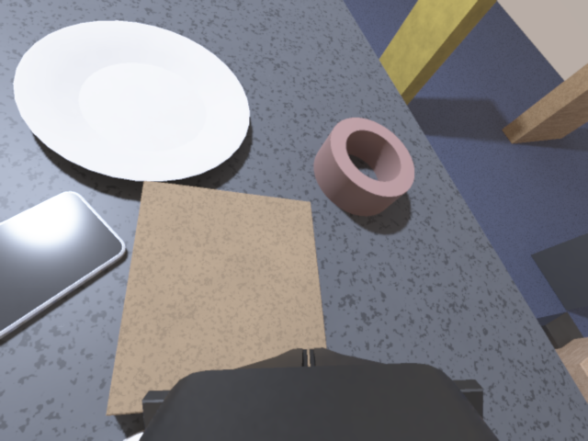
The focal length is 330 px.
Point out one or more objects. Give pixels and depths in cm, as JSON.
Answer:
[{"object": "phone", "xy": [50, 255], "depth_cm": 25.8}, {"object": "box", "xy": [213, 288], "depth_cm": 25.8}, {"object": "plate", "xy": [131, 100], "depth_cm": 35.6}]

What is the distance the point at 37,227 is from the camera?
26.4cm

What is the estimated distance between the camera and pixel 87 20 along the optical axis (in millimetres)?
391

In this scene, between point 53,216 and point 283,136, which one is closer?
point 53,216

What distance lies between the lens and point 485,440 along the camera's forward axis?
0.072m

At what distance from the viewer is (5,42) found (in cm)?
33.9

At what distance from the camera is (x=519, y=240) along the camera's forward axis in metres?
2.030

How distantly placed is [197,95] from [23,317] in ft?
0.927

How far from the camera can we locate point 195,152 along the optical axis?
1.143 ft

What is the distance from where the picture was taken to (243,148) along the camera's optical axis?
1.269ft

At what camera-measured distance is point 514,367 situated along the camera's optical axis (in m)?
0.381

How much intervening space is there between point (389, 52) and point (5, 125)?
1885 mm

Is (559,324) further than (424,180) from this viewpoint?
Yes

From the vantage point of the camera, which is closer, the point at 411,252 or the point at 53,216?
the point at 53,216

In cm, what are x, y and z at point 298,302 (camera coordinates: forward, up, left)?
(27.8, -7.0, -0.4)

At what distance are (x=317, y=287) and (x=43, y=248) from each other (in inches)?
8.84

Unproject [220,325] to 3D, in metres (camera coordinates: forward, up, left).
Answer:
(0.247, -0.080, 0.055)

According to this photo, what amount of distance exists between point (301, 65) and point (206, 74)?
0.541ft
